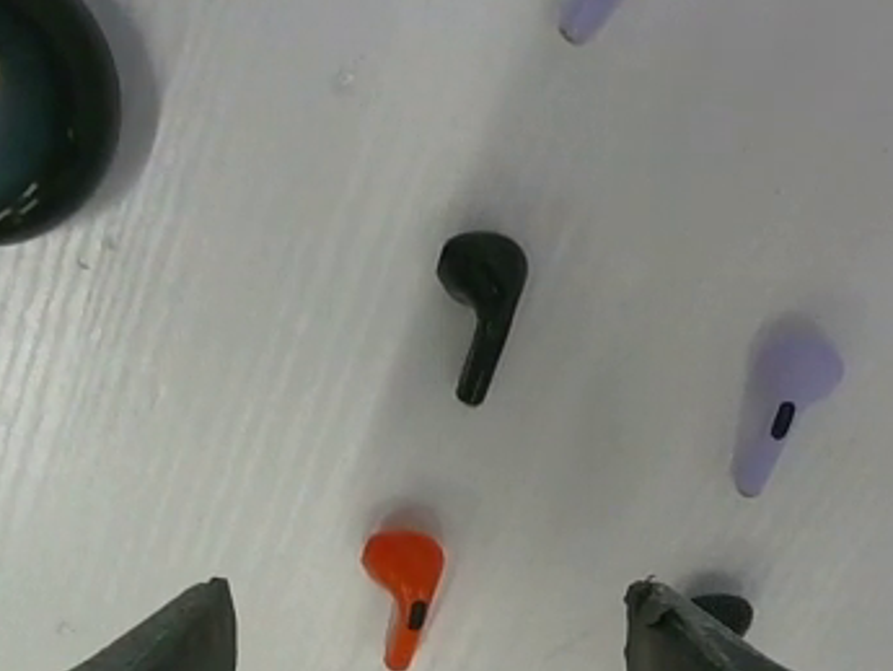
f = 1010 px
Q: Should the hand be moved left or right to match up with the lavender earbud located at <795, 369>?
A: Right for the lavender earbud located at <795, 369>.
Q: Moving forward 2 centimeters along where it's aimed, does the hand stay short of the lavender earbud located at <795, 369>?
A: Yes
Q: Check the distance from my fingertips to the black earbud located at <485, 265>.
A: Around 6.5 centimeters to the black earbud located at <485, 265>.
